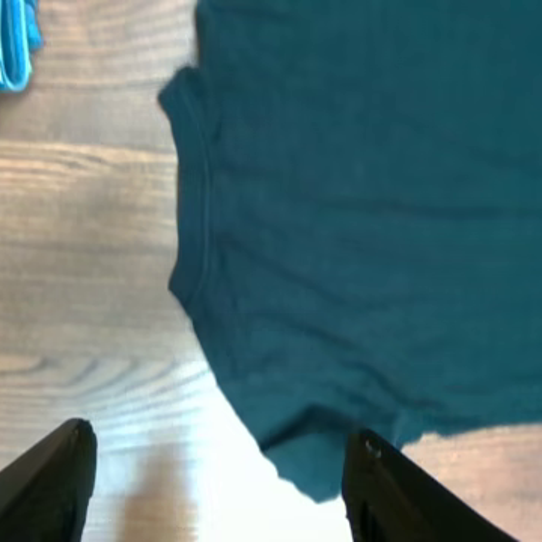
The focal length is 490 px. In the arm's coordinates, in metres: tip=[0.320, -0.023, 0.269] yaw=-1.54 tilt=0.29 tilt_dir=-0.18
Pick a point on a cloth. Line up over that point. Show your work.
Cloth: at (437, 279)
Going straight down, the gripper lands at: (198, 255)
Offset right in the picture ≈ 0.187 m
Offset up in the picture ≈ -0.018 m
Picture right, in the arm's axes = (cos(yaw), sin(yaw)) = (cos(-1.54), sin(-1.54)) = (0.031, -1.000)
Picture up, in the arm's axes = (-sin(yaw), cos(yaw)) = (1.000, 0.031)
Move = offset right × picture right + offset up × picture up = 0.187 × (0.031, -1.000) + (-0.018) × (1.000, 0.031) = (-0.012, -0.188) m
Target = tip + move = (0.320, -0.023) + (-0.012, -0.188) = (0.308, -0.211) m
Length of the move = √((-0.012)² + (-0.188)²) = 0.188 m
Lined up before the move (within 0.02 m)? 0.188 ≥ 0.02, so no
